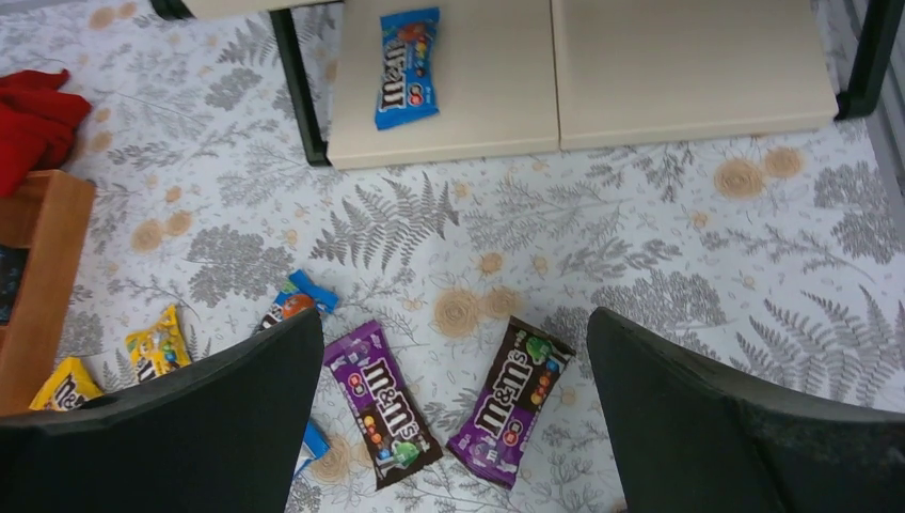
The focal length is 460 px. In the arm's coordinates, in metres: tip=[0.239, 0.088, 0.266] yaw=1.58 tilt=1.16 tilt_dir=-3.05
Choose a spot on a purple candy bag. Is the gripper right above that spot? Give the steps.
Purple candy bag: pixel (488, 442)
Spot straight below the gripper: (514, 363)
Gap right in the picture ≈ -0.023 m
Gap up in the picture ≈ -0.063 m
Picture right, in the arm's axes = (cos(yaw), sin(yaw)) = (cos(1.58), sin(1.58)) = (-0.009, 1.000)
Picture up, in the arm's axes = (-sin(yaw), cos(yaw)) = (-1.000, -0.009)
Move = gap right × picture right + gap up × picture up = -0.023 × (-0.009, 1.000) + (-0.063) × (-1.000, -0.009) = (0.063, -0.022) m
New position = tip + move = (0.239, 0.088) + (0.063, -0.022) = (0.302, 0.066) m
Distance to move = √(0.063² + (-0.022)²) = 0.067 m
Lined up (within 0.02 m)? 0.067 ≥ 0.02, so no
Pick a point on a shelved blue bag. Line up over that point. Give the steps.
Shelved blue bag: pixel (407, 96)
Spot straight below the gripper: (514, 363)
Gap right in the picture ≈ -0.092 m
Gap up in the picture ≈ 0.250 m
Picture right, in the arm's axes = (cos(yaw), sin(yaw)) = (cos(1.58), sin(1.58)) = (-0.009, 1.000)
Picture up, in the arm's axes = (-sin(yaw), cos(yaw)) = (-1.000, -0.009)
Move = gap right × picture right + gap up × picture up = -0.092 × (-0.009, 1.000) + 0.250 × (-1.000, -0.009) = (-0.249, -0.094) m
New position = tip + move = (0.239, 0.088) + (-0.249, -0.094) = (-0.010, -0.006) m
Distance to move = √((-0.249)² + (-0.094)²) = 0.266 m
Lined up before moving (within 0.02 m)? 0.266 ≥ 0.02, so no
